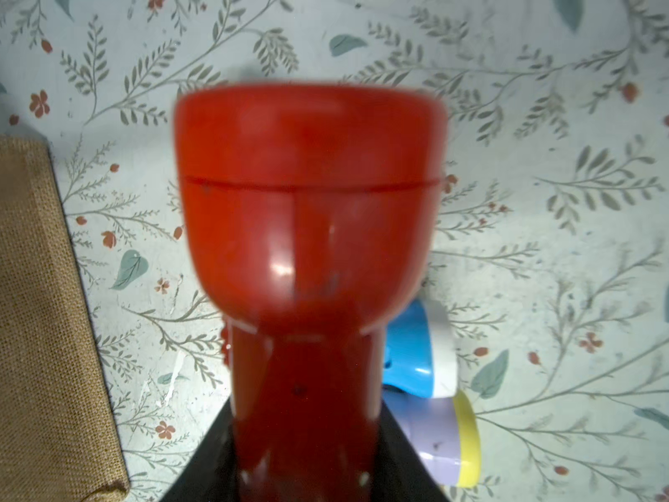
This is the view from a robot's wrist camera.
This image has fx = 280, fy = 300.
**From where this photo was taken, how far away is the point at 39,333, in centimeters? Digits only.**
16.5

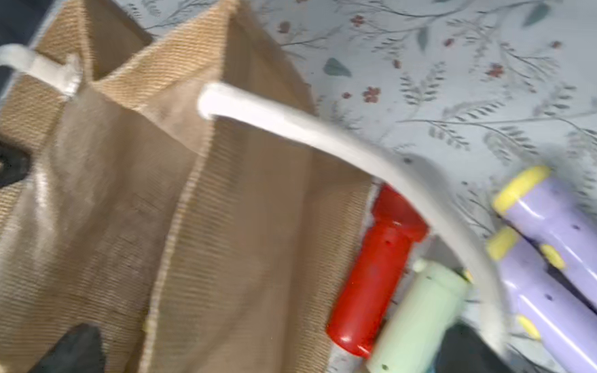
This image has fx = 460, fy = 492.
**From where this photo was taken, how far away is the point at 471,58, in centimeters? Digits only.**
40.8

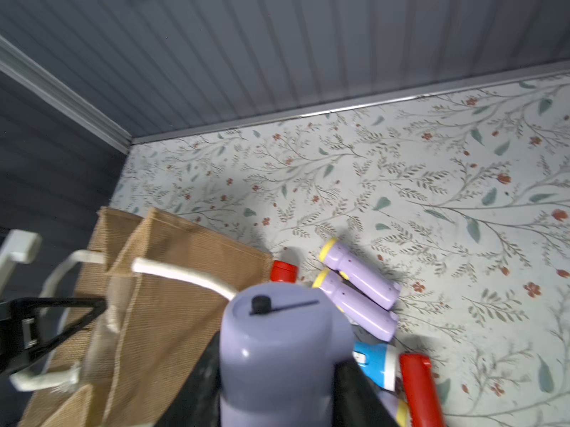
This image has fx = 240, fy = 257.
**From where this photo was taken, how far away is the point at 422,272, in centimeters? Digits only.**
36.5

